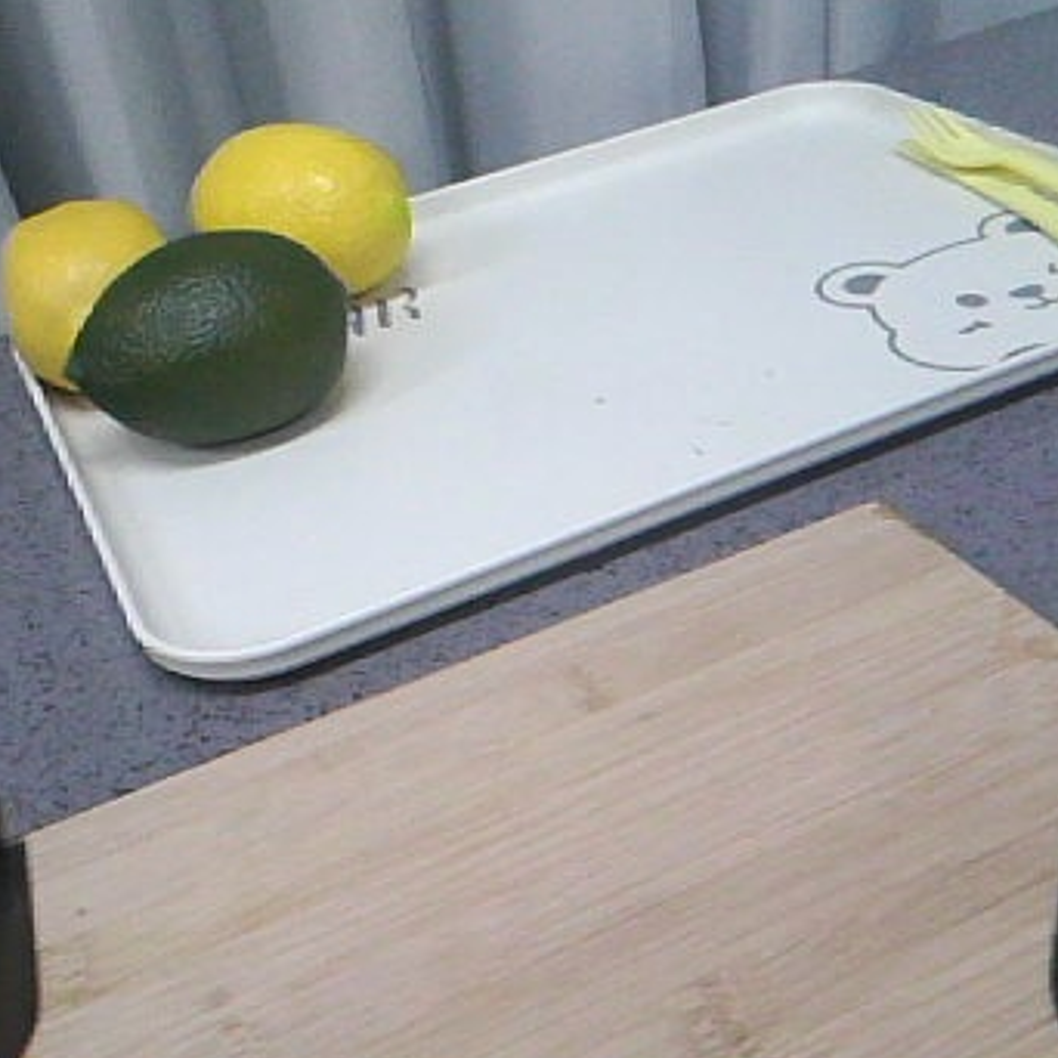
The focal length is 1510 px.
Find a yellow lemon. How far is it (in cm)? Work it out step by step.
Location: (313, 184)
Edges: (216, 154), (409, 237)
Apparent span = sqrt((409 - 216)**2 + (237 - 154)**2) = 210 px
True span ~ 7.4 cm
Depth = focal length * true span / apparent span = 1510 * 7.4 / 210 = 53.2 cm
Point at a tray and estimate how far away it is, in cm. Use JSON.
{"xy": [645, 323], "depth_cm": 51.9}
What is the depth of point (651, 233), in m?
0.58
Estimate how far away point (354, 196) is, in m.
0.53
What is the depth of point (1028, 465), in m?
0.42
